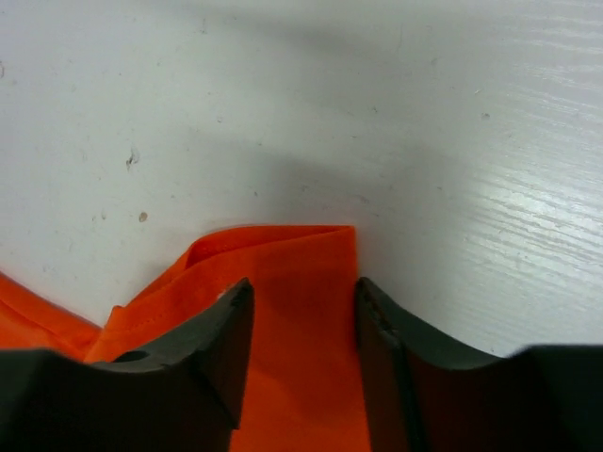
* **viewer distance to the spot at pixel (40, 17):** 17.1 cm
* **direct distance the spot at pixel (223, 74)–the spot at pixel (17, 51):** 11.4 cm
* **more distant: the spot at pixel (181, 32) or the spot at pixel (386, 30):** the spot at pixel (181, 32)
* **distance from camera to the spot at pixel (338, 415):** 14.9 cm
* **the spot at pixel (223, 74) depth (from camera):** 15.0 cm
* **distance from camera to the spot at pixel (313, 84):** 14.0 cm
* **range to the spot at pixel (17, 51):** 17.9 cm
